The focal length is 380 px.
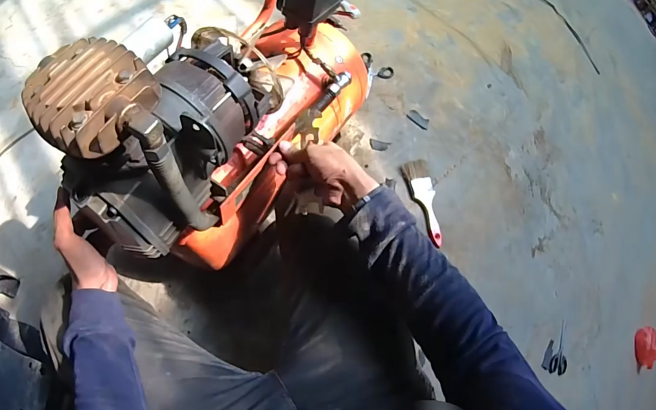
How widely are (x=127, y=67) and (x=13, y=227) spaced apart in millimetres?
708

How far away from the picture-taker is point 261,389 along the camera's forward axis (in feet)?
1.359

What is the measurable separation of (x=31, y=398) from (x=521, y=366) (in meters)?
0.698

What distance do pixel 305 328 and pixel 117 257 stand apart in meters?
0.460

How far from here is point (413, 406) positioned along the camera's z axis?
41.0 cm

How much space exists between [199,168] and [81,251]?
0.495 ft

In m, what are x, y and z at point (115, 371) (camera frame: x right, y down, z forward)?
(-0.208, 0.164, 0.303)

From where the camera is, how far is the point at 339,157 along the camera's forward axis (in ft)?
1.392

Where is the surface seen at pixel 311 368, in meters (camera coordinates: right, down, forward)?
(-0.016, 0.201, 0.435)

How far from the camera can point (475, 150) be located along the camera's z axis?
3.179 feet

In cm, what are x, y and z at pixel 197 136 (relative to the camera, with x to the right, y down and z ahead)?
(-11.7, -6.5, 32.6)

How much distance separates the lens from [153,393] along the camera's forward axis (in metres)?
0.344

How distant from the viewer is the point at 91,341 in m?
0.298

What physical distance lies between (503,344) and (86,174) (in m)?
0.448

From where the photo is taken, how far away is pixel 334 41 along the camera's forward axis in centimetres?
60.6

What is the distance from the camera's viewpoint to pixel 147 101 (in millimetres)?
244

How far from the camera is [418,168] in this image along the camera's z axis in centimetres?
87.8

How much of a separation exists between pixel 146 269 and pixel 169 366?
366 millimetres
